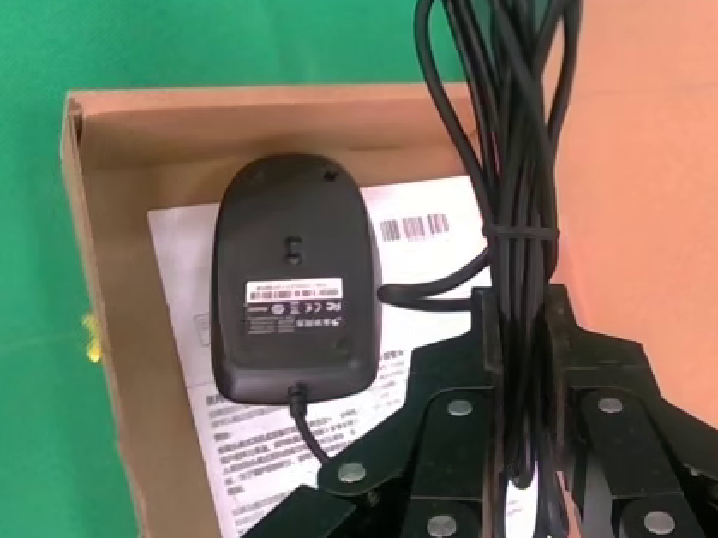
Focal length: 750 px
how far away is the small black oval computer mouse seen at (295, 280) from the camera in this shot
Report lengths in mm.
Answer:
268
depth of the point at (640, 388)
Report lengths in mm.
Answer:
114
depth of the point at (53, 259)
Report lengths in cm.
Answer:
28.2
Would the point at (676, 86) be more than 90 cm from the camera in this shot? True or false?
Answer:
false
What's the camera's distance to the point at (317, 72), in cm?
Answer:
33.5
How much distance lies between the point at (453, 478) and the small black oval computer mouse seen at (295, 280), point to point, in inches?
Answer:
7.0
